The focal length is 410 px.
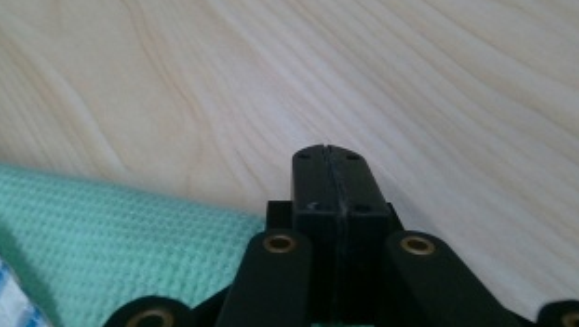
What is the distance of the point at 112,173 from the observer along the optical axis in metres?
0.133

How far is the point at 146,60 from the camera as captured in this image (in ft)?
0.489

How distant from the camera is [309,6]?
15.4cm

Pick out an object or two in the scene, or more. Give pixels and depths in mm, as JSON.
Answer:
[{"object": "green cloth", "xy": [105, 223], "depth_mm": 95}]

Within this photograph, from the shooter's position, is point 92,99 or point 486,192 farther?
point 92,99

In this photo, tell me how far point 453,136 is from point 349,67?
0.139 ft

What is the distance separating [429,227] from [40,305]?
0.102 metres

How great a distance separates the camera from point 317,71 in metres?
0.143

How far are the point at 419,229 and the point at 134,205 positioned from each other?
8.0cm

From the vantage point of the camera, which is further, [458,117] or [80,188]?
[458,117]

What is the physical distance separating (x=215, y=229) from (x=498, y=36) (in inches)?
4.81

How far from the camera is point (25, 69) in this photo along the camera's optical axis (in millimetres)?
151

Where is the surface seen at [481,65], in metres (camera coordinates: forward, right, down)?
(0.141, 0.067, -0.034)

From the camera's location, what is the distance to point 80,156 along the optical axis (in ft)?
0.445

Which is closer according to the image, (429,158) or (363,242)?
(363,242)

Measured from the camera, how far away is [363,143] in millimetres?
132

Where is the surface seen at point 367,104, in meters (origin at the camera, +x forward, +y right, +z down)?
(0.137, 0.026, -0.020)

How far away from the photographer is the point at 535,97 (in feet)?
0.443
